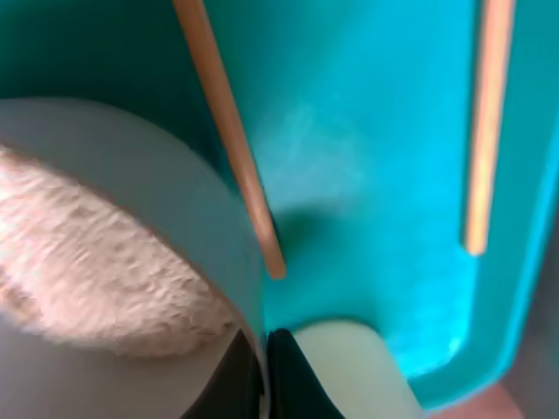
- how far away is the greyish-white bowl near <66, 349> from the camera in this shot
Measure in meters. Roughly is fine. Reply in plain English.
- The greyish-white bowl near <66, 349> has a depth from the camera of 0.14 meters.
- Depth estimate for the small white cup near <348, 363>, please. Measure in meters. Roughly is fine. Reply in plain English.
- The small white cup near <348, 363> appears at a camera distance of 0.16 meters.
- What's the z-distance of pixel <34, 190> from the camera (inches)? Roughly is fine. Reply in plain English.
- Measured from the camera, pixel <34, 190> is 5 inches away.
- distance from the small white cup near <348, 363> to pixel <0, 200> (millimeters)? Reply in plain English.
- The distance separating the small white cup near <348, 363> and pixel <0, 200> is roughly 141 millimeters.
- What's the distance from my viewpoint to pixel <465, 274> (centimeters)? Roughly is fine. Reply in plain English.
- The camera is separated from pixel <465, 274> by 17 centimeters.
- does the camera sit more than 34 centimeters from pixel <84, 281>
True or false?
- false
